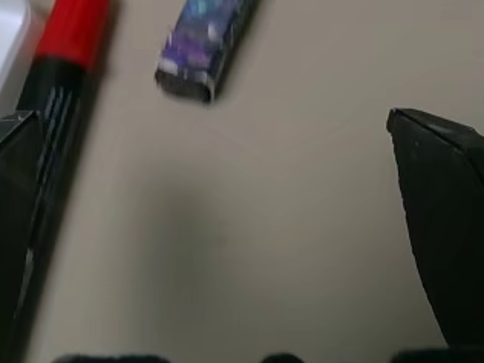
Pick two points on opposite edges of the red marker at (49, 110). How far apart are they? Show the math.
Actual size ≈ 1.9 cm
Opposite edges: (18, 103), (79, 117)
Size in the image = sqrt((79 - 18)^2 + (117 - 103)^2) = 63 px
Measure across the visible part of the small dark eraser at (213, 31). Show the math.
Actual size ≈ 1.8 cm
Opposite edges: (179, 16), (235, 42)
Size in the image = sqrt((235 - 179)^2 + (42 - 16)^2) = 62 px
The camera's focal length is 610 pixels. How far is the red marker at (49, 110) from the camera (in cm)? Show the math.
Depth = focal length * actual size / size in the image = 610 * 1.9 / 63 = 18.4 cm
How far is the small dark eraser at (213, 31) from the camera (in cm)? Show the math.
Depth = focal length * actual size / size in the image = 610 * 1.8 / 62 = 17.7 cm
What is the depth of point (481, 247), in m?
0.09
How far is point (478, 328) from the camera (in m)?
0.09
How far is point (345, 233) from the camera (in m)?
0.16
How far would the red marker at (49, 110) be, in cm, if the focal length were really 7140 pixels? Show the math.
Depth = focal length * actual size / size in the image = 7140 * 1.9 / 63 = 215.3 cm
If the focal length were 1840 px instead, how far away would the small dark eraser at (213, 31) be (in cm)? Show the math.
Depth = focal length * actual size / size in the image = 1840 * 1.8 / 62 = 53.4 cm
